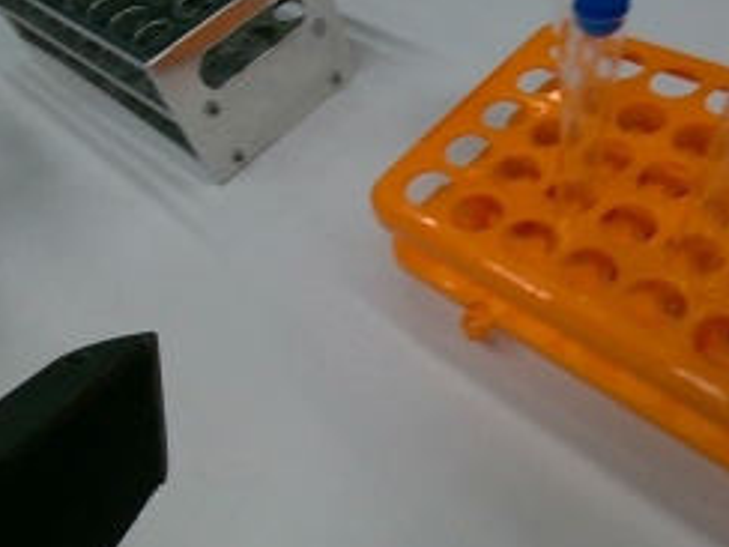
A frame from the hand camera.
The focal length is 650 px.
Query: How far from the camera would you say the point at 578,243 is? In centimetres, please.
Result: 20.4cm
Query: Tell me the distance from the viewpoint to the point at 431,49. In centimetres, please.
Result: 36.6cm
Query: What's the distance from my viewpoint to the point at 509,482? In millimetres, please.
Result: 213mm
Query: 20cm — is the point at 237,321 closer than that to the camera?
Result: no
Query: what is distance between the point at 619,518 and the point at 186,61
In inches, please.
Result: 10.0in
